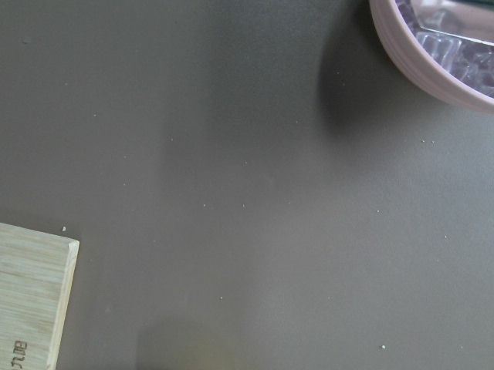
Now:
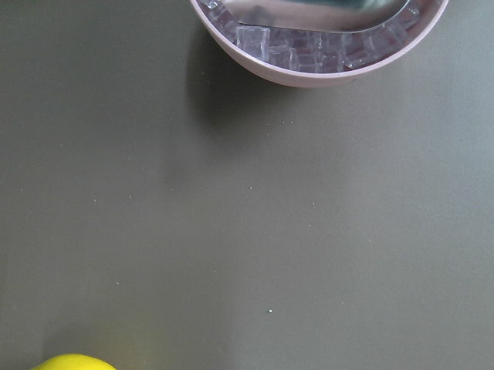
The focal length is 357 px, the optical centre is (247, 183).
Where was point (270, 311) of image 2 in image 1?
[383, 347]
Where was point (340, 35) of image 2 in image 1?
out of view
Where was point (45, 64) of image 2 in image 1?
[160, 43]
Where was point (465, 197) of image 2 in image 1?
out of view
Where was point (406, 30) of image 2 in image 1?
out of view
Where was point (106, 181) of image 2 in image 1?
[218, 185]
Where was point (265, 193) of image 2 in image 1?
[393, 218]
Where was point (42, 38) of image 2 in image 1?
[159, 13]
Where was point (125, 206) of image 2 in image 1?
[236, 215]
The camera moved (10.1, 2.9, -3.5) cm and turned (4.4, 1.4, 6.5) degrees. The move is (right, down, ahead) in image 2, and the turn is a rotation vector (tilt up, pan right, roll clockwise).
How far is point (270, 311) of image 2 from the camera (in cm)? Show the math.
Same point in image 1: (383, 347)
Lens distortion: small
Without the rotation = (383, 347) rotated by (-4.4, -1.4, -6.5) degrees = (398, 363)
Parallax in x = 398 − 270 = 128 px
Pixels from centre = 398 − 247 = 151 px
Depth = (focal length × move right − pixels from centre × move ahead) / parallax = (357 × 10.1 − 151 × (-3.5)) / 128 = (3605.7 − (-528.5)) / 128 = 4134.2 / 128 = 32.3 cm
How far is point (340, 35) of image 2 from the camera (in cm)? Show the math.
Same point in image 1: out of view, so can't triangulate
Depth ≈ 28.1 cm
